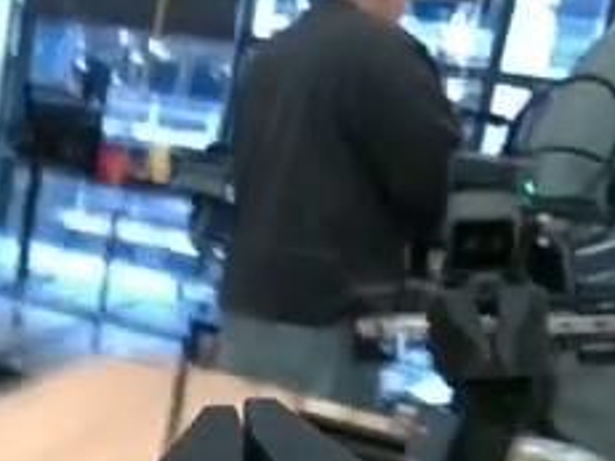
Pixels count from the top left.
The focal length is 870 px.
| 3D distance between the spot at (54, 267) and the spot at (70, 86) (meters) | 0.87 |
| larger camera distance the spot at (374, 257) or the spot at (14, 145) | spot at (14, 145) |
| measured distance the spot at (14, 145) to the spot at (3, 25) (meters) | 0.61 |
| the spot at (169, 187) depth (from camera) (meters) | 3.93 |
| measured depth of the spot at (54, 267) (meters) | 3.97 |
